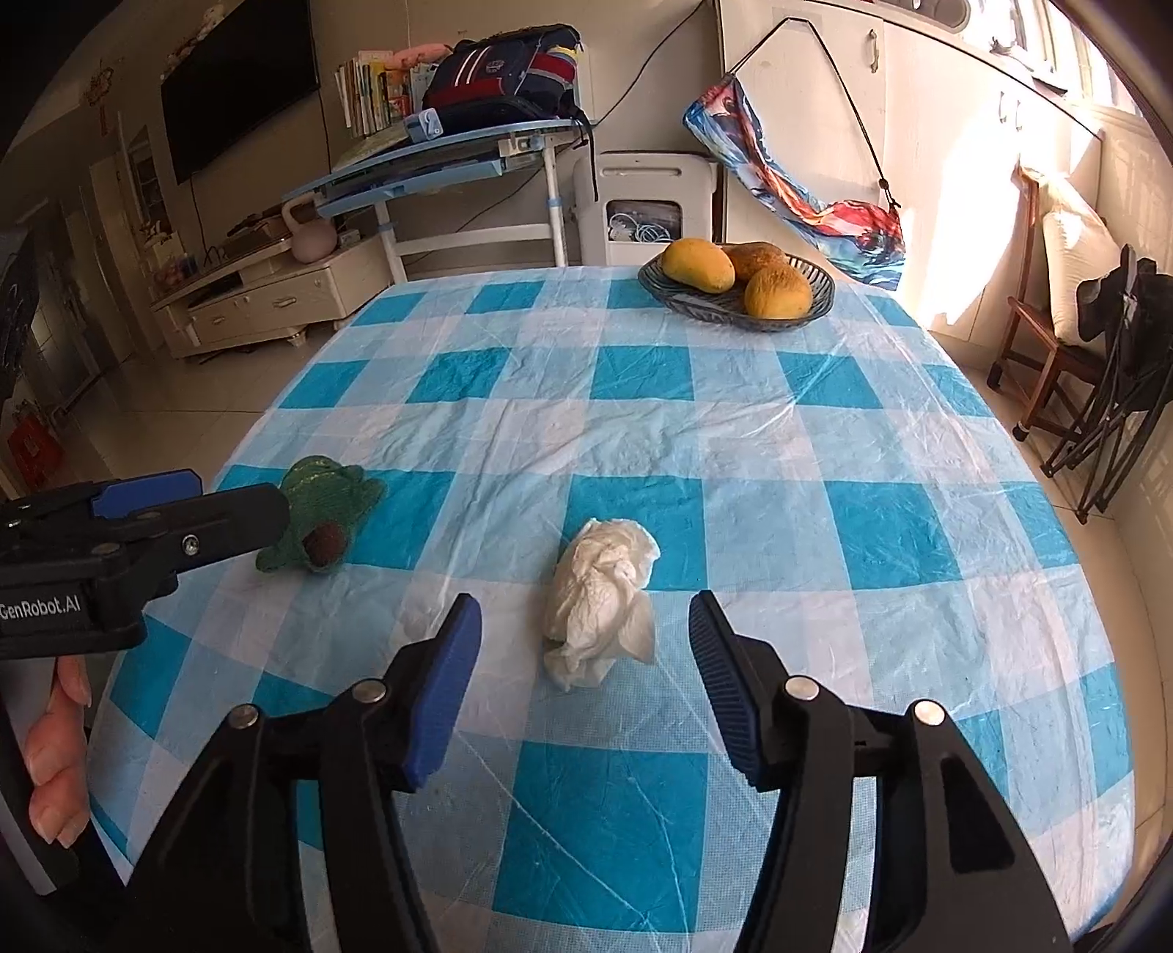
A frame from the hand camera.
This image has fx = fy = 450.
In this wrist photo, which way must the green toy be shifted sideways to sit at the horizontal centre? right
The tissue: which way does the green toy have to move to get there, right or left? right
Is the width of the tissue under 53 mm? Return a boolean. True
